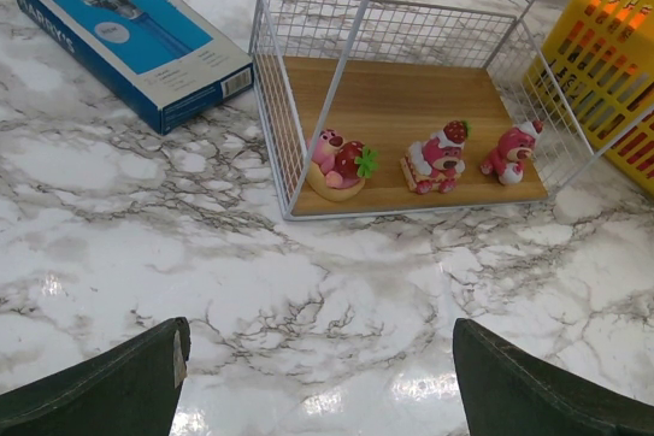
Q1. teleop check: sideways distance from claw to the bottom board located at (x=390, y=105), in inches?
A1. 2.4 in to the right

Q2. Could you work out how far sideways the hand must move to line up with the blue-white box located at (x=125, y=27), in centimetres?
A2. 18.8 cm to the left

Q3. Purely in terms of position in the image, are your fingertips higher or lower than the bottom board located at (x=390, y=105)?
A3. lower

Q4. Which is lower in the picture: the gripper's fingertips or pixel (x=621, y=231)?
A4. the gripper's fingertips

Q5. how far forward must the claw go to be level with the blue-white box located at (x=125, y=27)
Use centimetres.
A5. 36.2 cm

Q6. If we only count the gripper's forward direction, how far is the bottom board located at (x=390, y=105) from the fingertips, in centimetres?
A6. 37.8 cm

